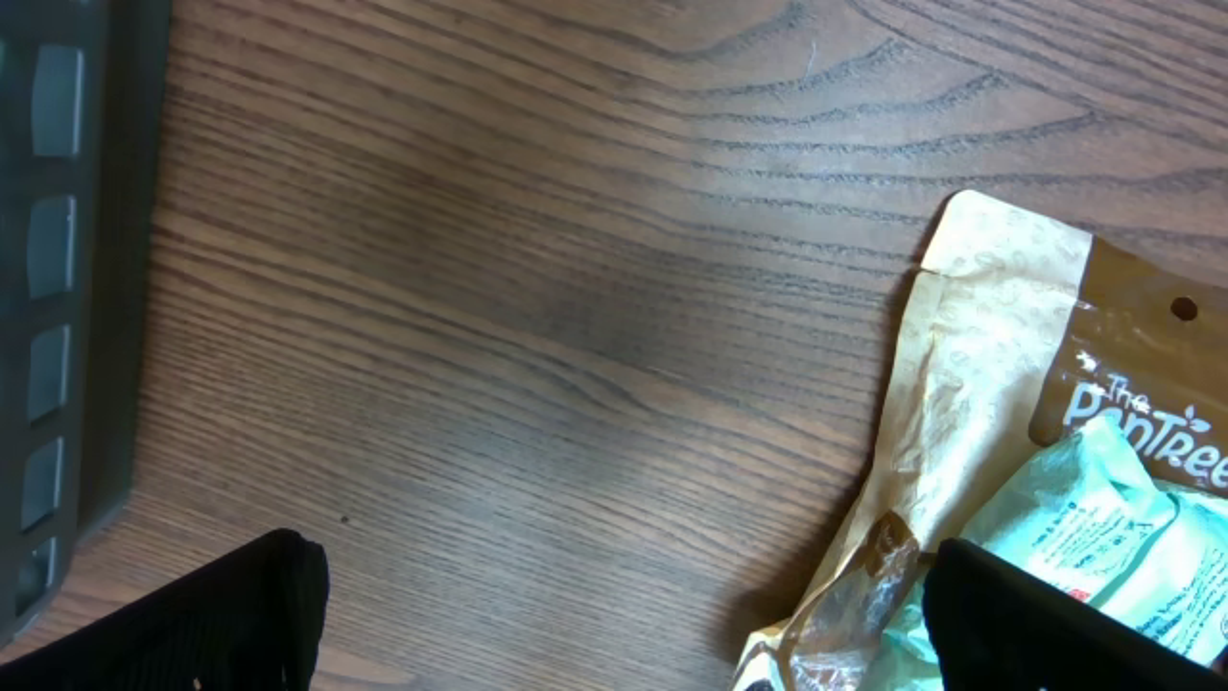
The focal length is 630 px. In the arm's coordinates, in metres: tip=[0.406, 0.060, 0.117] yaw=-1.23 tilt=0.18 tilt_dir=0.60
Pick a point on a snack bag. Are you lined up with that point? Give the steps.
Snack bag: at (1060, 334)
Spot straight below the gripper: (630, 346)
Gap right in the image ~ 0.131 m
Gap up in the image ~ 0.012 m
Image right, in the arm's axes = (cos(yaw), sin(yaw)) = (cos(-1.23), sin(-1.23)) = (0.334, -0.942)
Image up, in the arm's axes = (-sin(yaw), cos(yaw)) = (0.942, 0.334)
Move = gap right * image right + gap up * image up = 0.131 * (0.334, -0.942) + 0.012 * (0.942, 0.334) = (0.055, -0.119) m
Goal = tip + move = (0.406, 0.060) + (0.055, -0.119) = (0.461, -0.059) m
Distance to move = sqrt(0.055**2 + (-0.119)**2) = 0.131 m
Lined up (within 0.02 m)? 0.131 >= 0.02, so no
